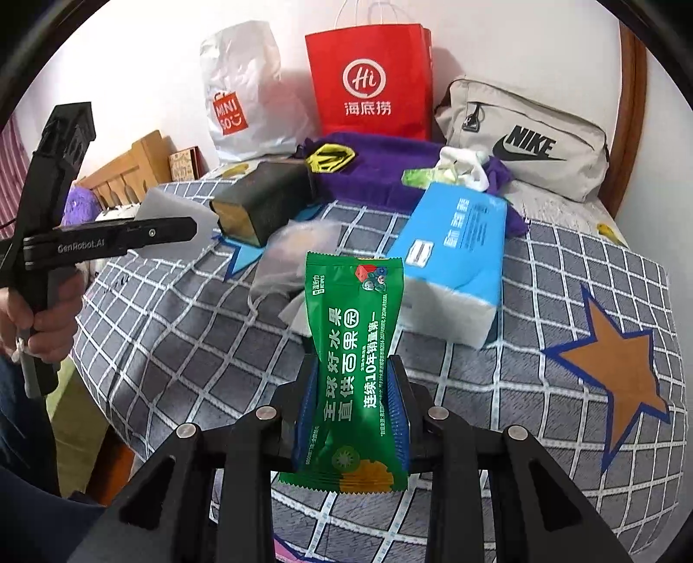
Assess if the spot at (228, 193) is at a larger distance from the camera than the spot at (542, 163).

no

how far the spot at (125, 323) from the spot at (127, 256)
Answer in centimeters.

About 16.7cm.

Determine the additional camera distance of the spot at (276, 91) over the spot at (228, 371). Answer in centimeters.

My estimate is 21.0cm.

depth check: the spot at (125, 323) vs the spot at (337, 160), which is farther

Farther: the spot at (337, 160)

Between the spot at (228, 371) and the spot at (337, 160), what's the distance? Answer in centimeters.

It comes to 36.4cm.

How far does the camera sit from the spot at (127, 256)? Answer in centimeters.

Around 33.5cm.

